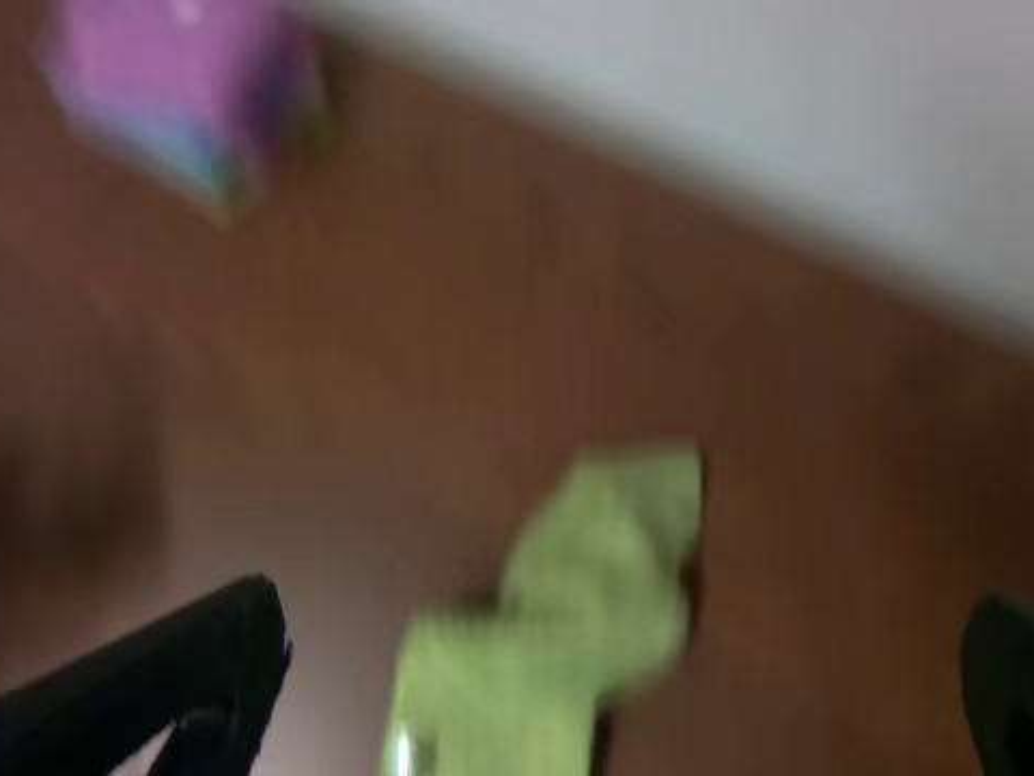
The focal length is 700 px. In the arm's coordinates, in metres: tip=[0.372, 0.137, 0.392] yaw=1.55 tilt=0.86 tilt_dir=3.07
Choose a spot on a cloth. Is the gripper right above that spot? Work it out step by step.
Cloth: pixel (511, 675)
Going straight down, the gripper lands at: (587, 694)
Offset right in the picture ≈ -0.050 m
Offset up in the picture ≈ 0.011 m
Picture right, in the arm's axes = (cos(yaw), sin(yaw)) = (cos(1.55), sin(1.55)) = (0.021, 1.000)
Picture up, in the arm's axes = (-sin(yaw), cos(yaw)) = (-1.000, 0.021)
Move = offset right · picture right + offset up · picture up = -0.050 · (0.021, 1.000) + 0.011 · (-1.000, 0.021) = (-0.012, -0.050) m
New position = tip + move = (0.372, 0.137) + (-0.012, -0.050) = (0.360, 0.087) m
Length of the move = √((-0.012)² + (-0.050)²) = 0.051 m
Lined up (within 0.02 m)? 0.051 ≥ 0.02, so no
